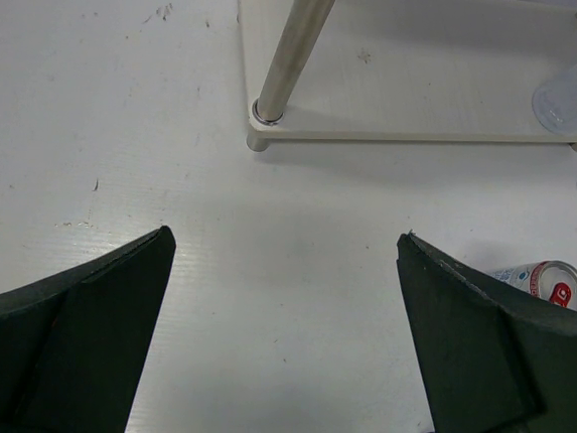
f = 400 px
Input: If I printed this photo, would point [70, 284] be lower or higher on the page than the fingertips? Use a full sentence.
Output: Point [70, 284] is lower in the photo.
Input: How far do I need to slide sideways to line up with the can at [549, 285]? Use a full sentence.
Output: The left/right displacement of the can at [549, 285] relative to the tool tip is 205 millimetres to the right.
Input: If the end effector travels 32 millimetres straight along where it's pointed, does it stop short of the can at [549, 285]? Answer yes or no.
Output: Yes.
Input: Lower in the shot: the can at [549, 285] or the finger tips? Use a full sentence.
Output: In the shot, the can at [549, 285] appears lower than the finger tips.
